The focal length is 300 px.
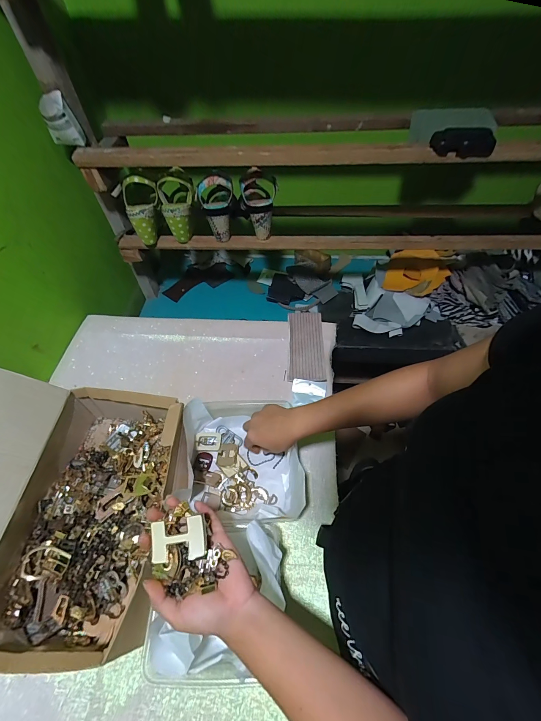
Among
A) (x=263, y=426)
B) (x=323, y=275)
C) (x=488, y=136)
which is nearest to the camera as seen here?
(x=263, y=426)

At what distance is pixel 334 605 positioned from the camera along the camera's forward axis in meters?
0.347

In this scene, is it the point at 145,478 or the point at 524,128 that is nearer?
the point at 145,478

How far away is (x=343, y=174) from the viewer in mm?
876

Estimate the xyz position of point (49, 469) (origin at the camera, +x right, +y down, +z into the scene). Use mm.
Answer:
(-357, 176, 486)

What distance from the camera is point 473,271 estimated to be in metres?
0.859

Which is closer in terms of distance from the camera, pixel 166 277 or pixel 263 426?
pixel 263 426

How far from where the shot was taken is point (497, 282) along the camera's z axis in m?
0.849

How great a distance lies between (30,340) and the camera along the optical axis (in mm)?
599

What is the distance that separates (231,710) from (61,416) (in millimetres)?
473

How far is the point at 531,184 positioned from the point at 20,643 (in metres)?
1.521

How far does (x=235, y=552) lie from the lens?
13.31 inches

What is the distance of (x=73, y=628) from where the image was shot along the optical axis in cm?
40.3

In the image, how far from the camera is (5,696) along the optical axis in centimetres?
37.9

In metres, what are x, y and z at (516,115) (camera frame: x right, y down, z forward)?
(0.536, -0.534, 0.655)

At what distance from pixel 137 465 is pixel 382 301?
76.0 cm

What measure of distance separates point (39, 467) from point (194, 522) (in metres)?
0.313

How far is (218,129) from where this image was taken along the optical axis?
2.269 feet

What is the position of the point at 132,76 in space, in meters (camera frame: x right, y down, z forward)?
(-0.369, -0.757, 0.803)

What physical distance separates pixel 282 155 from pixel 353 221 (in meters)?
0.376

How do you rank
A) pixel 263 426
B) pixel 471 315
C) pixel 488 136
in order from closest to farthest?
1. pixel 263 426
2. pixel 488 136
3. pixel 471 315

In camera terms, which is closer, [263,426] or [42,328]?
[263,426]

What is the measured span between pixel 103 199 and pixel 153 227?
0.521ft
